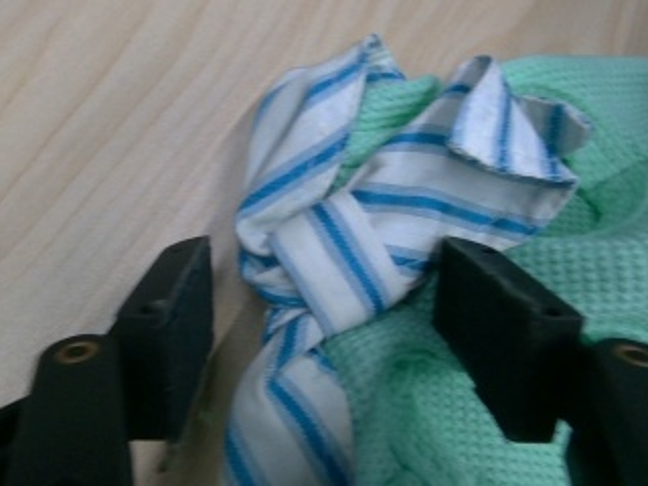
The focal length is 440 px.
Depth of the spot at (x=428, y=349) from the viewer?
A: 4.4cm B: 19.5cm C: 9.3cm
C
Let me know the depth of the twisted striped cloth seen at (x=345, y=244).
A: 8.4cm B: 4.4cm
A
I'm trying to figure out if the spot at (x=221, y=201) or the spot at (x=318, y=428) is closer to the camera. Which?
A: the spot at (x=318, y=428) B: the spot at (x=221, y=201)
A
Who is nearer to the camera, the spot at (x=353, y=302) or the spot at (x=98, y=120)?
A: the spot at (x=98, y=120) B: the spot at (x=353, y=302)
B
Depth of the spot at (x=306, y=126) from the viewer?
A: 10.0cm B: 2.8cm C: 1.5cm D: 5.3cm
A
